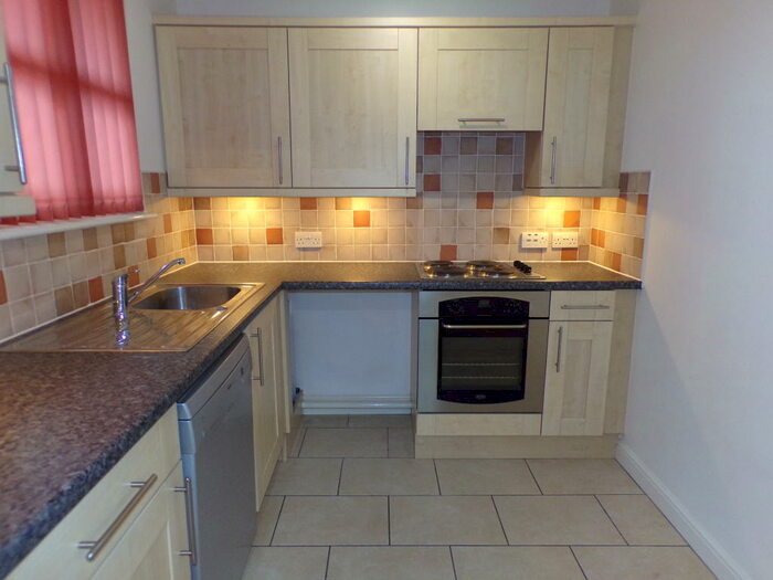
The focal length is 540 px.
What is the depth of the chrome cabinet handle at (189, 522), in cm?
122.1
